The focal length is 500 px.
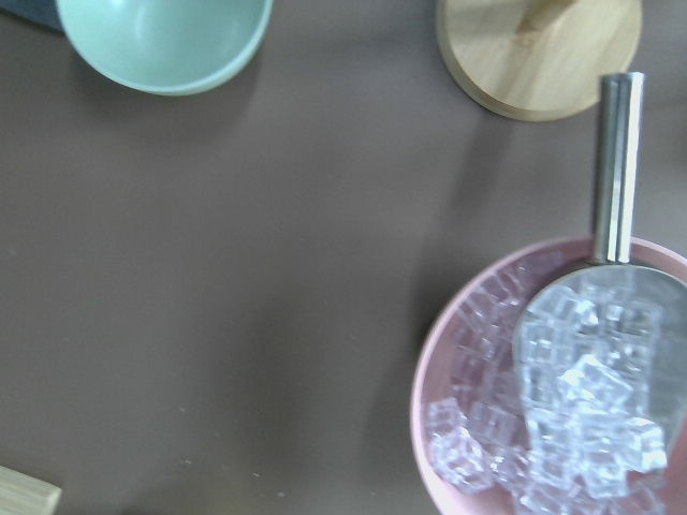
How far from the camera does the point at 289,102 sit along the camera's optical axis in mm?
368

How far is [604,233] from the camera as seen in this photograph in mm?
254

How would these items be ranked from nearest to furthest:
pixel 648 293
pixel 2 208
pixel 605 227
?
pixel 605 227
pixel 648 293
pixel 2 208

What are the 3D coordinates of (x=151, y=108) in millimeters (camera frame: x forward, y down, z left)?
(366, -109, 142)

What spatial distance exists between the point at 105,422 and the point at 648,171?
0.45 meters

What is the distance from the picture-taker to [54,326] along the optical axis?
36.5 centimetres

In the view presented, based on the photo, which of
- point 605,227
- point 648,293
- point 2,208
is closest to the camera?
point 605,227

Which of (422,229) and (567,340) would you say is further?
(422,229)

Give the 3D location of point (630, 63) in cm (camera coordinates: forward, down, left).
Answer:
(37.2, -14.5, -21.5)

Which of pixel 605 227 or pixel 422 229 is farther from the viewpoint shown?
pixel 422 229

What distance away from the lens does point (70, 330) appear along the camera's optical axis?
0.37m

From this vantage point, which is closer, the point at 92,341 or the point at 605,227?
the point at 605,227

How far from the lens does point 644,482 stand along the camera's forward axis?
0.30 meters

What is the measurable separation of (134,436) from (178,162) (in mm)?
205

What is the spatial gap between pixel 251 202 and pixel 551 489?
27.2 centimetres

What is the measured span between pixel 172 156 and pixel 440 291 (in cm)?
22.3

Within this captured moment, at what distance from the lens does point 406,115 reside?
0.37m

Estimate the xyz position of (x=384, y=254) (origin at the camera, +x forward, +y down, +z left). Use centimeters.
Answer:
(37.0, -0.1, -3.0)

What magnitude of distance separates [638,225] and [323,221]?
23.6 cm

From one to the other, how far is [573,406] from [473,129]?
0.667 feet

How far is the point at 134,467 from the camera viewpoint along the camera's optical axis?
0.37m

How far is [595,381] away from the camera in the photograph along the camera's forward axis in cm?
28.1

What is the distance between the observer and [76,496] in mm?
366
